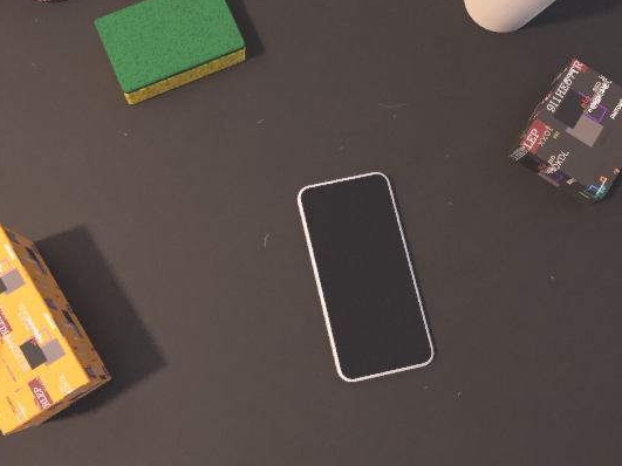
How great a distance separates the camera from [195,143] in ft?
1.78

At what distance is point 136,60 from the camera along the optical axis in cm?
52.0

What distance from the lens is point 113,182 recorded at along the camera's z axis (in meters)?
0.53

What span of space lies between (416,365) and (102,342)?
0.24 m

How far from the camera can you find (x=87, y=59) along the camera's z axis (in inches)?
21.50

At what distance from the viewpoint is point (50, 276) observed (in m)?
0.50

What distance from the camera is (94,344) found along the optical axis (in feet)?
1.66

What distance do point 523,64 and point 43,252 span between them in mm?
423

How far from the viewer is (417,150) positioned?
558mm

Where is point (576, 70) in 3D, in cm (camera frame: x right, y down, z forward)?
(21.2, -13.0, 55.2)

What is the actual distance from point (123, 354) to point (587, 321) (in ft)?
1.18

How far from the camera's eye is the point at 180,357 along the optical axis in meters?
0.51

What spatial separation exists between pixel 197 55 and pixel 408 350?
28.1cm

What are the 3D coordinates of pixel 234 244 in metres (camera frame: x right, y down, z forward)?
(-0.060, 0.009, 0.529)

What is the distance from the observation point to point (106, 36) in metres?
0.52

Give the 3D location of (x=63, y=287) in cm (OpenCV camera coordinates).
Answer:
(-19.1, 4.2, 51.1)
